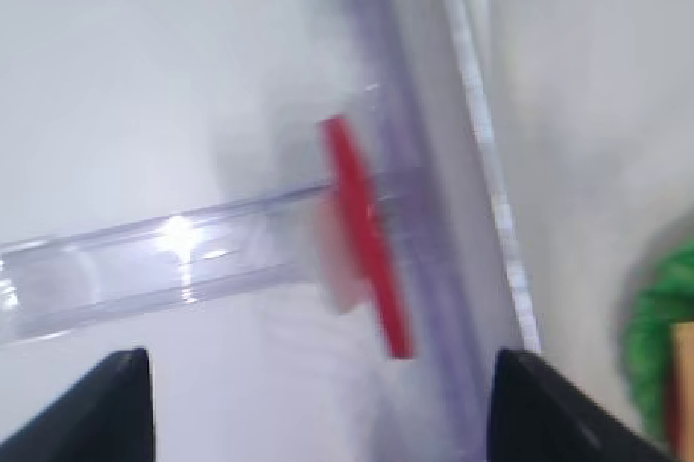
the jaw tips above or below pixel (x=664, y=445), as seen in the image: above
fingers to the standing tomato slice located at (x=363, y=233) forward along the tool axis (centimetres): 10.7
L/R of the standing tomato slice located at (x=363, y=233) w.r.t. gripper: right
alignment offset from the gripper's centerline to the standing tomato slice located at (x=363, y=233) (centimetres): right: 1.5, down: 2.1
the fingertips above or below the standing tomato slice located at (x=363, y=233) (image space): below
